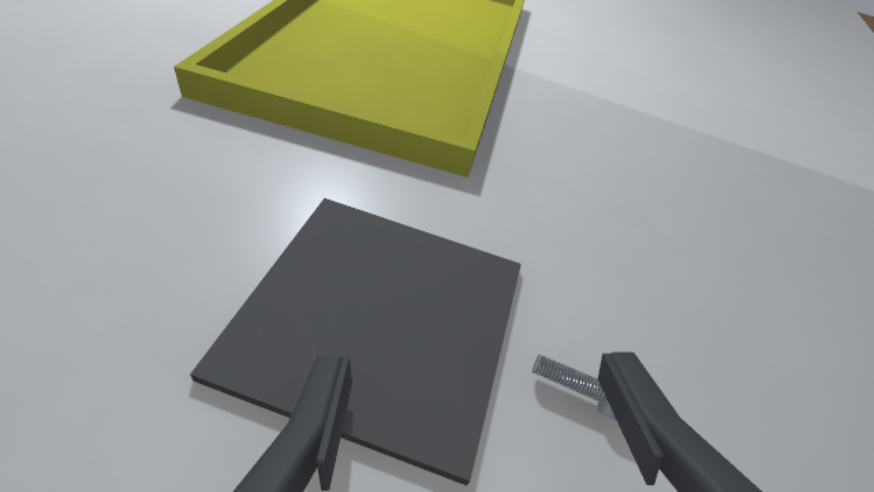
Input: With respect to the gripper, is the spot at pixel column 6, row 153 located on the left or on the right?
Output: In the photo, the spot at pixel column 6, row 153 is found to the left of the gripper.
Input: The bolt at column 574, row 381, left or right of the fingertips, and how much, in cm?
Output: The TCP must translate sideways to align with the bolt at column 574, row 381, by 3.8 centimeters to the right.
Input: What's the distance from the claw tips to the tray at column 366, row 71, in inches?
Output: The tray at column 366, row 71 sits 9.3 inches from the gripper's fingertips.
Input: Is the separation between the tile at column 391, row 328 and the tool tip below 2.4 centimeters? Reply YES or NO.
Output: NO
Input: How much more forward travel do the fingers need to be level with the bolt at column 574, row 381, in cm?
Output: The forward distance from the fingertips along the gripper's pointing direction to the bolt at column 574, row 381 is 1.1 centimeters.
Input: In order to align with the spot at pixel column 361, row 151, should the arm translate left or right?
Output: Relative to my fingers, the spot at pixel column 361, row 151 is on my left.
